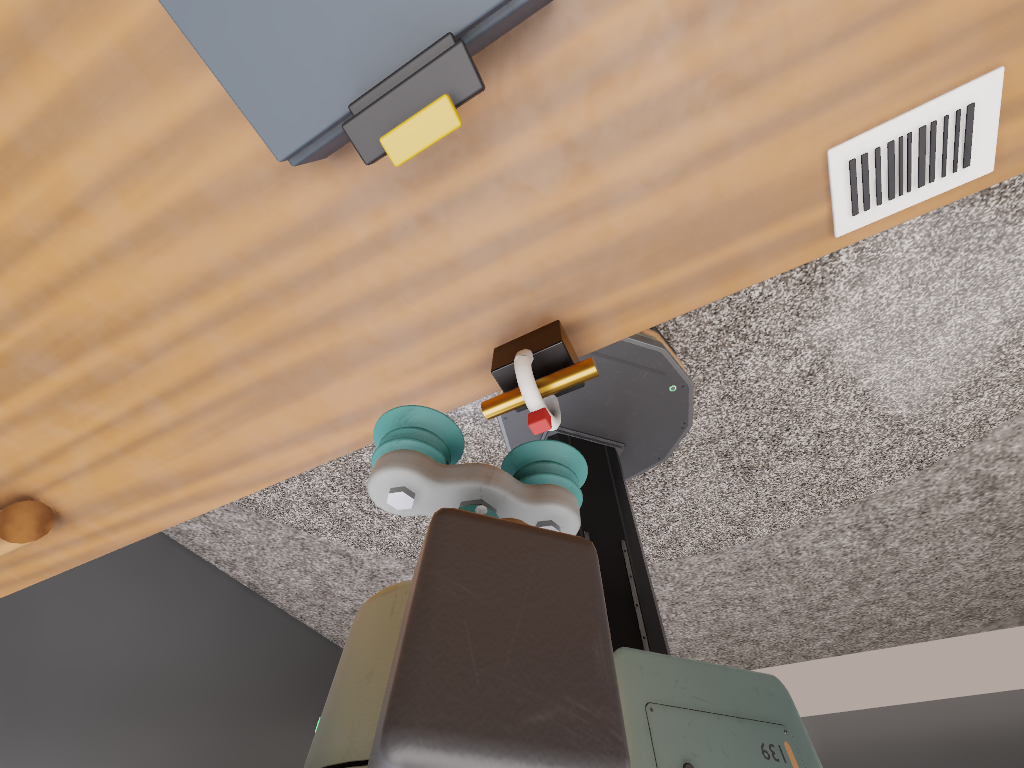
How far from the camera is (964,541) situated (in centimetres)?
182.6

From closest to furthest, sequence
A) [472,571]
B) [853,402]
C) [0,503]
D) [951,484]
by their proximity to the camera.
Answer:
[472,571], [0,503], [853,402], [951,484]

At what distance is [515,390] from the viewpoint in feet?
1.33

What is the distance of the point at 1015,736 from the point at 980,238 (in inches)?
134.78

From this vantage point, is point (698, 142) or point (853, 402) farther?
point (853, 402)

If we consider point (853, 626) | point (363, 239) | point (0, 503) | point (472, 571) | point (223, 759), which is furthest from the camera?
point (853, 626)

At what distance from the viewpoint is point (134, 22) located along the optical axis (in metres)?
0.31

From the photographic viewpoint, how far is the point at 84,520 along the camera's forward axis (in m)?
0.66

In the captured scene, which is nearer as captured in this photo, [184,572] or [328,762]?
[328,762]

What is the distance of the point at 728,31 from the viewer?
0.30 metres

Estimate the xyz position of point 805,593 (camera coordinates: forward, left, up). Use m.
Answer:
(2.096, -1.502, -1.072)

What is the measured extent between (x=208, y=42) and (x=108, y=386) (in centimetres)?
45.0

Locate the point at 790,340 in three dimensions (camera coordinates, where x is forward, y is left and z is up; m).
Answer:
(1.300, -0.884, 0.138)

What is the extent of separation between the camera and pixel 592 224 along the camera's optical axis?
1.249ft

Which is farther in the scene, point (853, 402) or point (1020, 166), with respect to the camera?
point (853, 402)

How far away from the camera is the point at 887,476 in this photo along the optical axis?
161.8 centimetres

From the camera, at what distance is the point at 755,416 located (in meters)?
1.47

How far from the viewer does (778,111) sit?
0.33m

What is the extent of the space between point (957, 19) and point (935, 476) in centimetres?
198.2

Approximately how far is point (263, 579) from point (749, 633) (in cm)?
271.3

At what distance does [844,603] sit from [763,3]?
279.7cm

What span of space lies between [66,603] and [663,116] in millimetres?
2500

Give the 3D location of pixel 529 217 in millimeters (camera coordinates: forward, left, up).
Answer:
(379, -16, 154)
